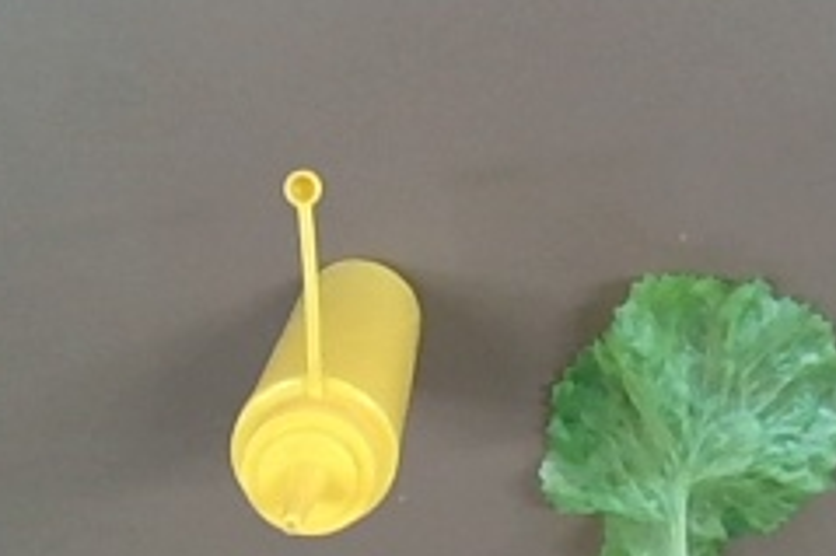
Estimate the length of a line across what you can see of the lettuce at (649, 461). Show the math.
Real size ≈ 10.1 cm
Opposite edges: (551, 409), (773, 528)
Size in pixels = sqrt((773 - 551)^2 + (528 - 409)^2) = 252 px
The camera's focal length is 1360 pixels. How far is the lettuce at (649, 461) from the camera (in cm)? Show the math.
Depth = focal length * real size / size in pixels = 1360 * 10.1 / 252 = 54.5 cm
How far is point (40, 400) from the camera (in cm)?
52.9
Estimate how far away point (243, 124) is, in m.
0.498
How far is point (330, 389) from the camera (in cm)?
38.0
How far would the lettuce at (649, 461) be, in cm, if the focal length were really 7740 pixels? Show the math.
Depth = focal length * real size / size in pixels = 7740 * 10.1 / 252 = 310.2 cm
